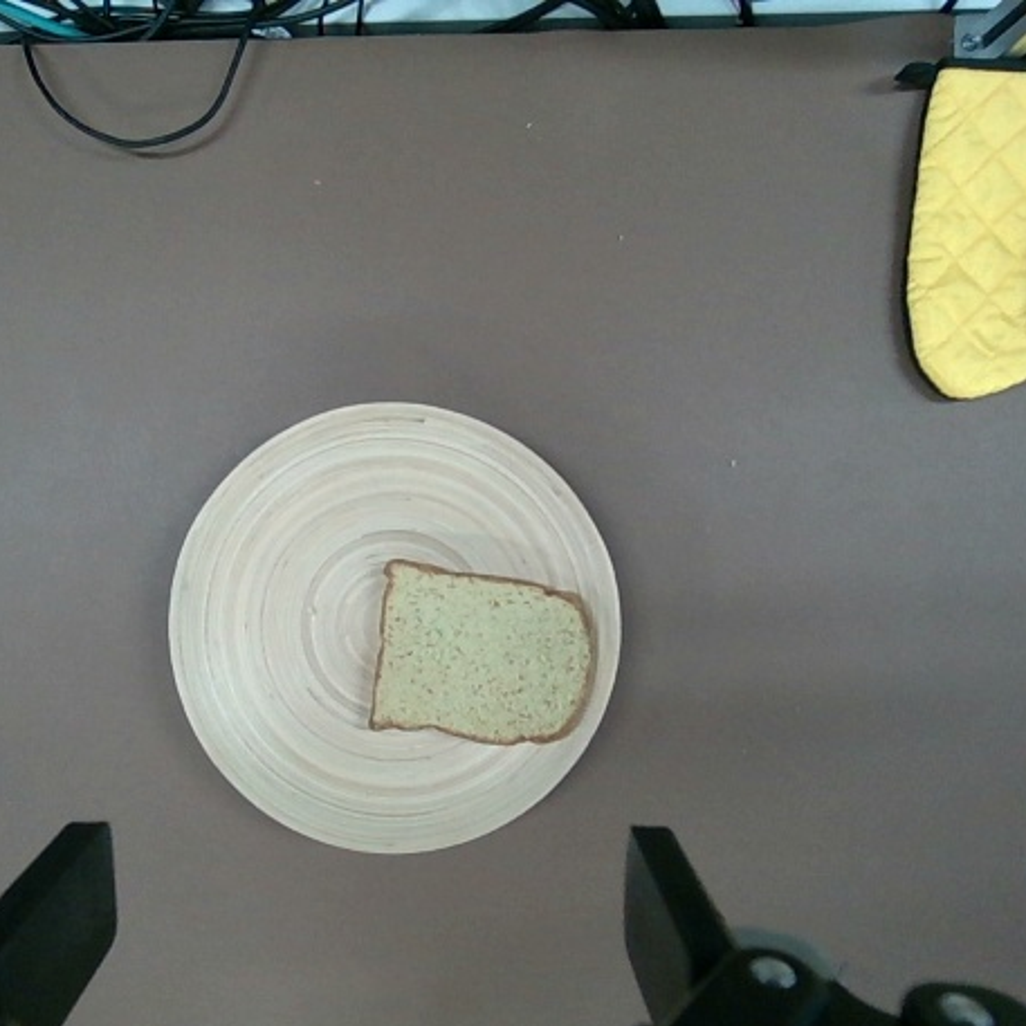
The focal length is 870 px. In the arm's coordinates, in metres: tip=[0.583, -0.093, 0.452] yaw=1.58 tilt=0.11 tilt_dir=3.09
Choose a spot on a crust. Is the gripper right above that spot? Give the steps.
Crust: pixel (405, 562)
Where the gripper would land: (407, 655)
Offset right in the picture ≈ 0.000 m
Offset up in the picture ≈ 0.063 m
Picture right, in the arm's axes = (cos(yaw), sin(yaw)) = (cos(1.58), sin(1.58)) = (-0.009, 1.000)
Picture up, in the arm's axes = (-sin(yaw), cos(yaw)) = (-1.000, -0.009)
Move = offset right * picture right + offset up * picture up = 0.000 * (-0.009, 1.000) + 0.063 * (-1.000, -0.009) = (-0.063, -0.001) m
New position = tip + move = (0.583, -0.093) + (-0.063, -0.001) = (0.520, -0.094) m
Distance to move = sqrt((-0.063)^2 + (-0.001)^2) = 0.063 m
Lined up (within 0.02 m)? 0.063 >= 0.02, so no
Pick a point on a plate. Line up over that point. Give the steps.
Plate: pixel (360, 488)
Where the gripper would land: (407, 655)
Offset right in the picture ≈ -0.030 m
Offset up in the picture ≈ 0.115 m
Picture right, in the arm's axes = (cos(yaw), sin(yaw)) = (cos(1.58), sin(1.58)) = (-0.009, 1.000)
Picture up, in the arm's axes = (-sin(yaw), cos(yaw)) = (-1.000, -0.009)
Move = offset right * picture right + offset up * picture up = -0.030 * (-0.009, 1.000) + 0.115 * (-1.000, -0.009) = (-0.115, -0.031) m
New position = tip + move = (0.583, -0.093) + (-0.115, -0.031) = (0.468, -0.124) m
Distance to move = sqrt((-0.115)^2 + (-0.031)^2) = 0.119 m
Lined up already (within 0.02 m)? 0.119 >= 0.02, so no
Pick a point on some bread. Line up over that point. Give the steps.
Bread: pixel (486, 661)
Where the gripper would land: (407, 655)
Offset right in the picture ≈ 0.053 m
Offset up in the picture ≈ -0.003 m
Picture right, in the arm's axes = (cos(yaw), sin(yaw)) = (cos(1.58), sin(1.58)) = (-0.009, 1.000)
Picture up, in the arm's axes = (-sin(yaw), cos(yaw)) = (-1.000, -0.009)
Move = offset right * picture right + offset up * picture up = 0.053 * (-0.009, 1.000) + (-0.003) * (-1.000, -0.009) = (0.003, 0.053) m
New position = tip + move = (0.583, -0.093) + (0.003, 0.053) = (0.586, -0.040) m
Distance to move = sqrt(0.003^2 + 0.053^2) = 0.053 m
Lined up already (within 0.02 m)? 0.053 >= 0.02, so no
